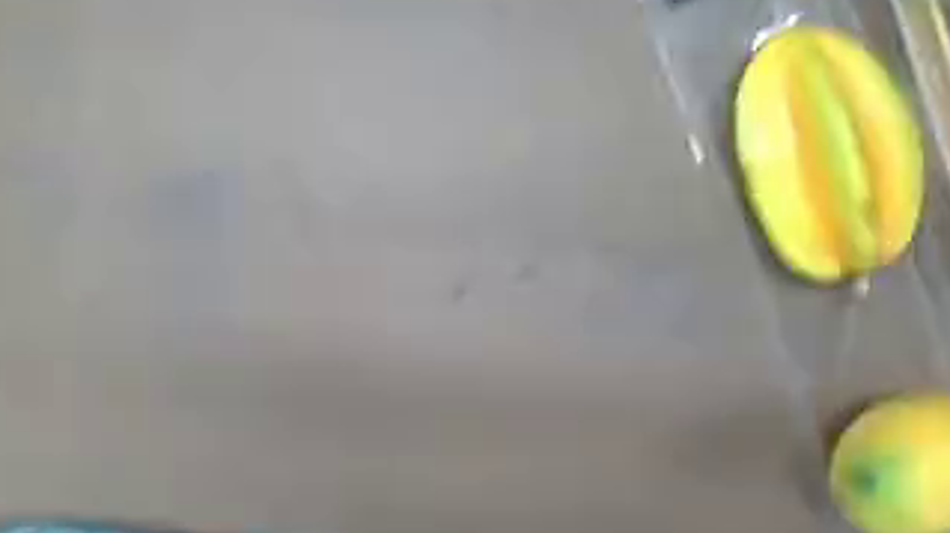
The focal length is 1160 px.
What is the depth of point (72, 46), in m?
0.51
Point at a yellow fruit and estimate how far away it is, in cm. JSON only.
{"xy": [829, 141], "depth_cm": 44.9}
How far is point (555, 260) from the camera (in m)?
0.52
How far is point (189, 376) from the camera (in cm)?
53.4
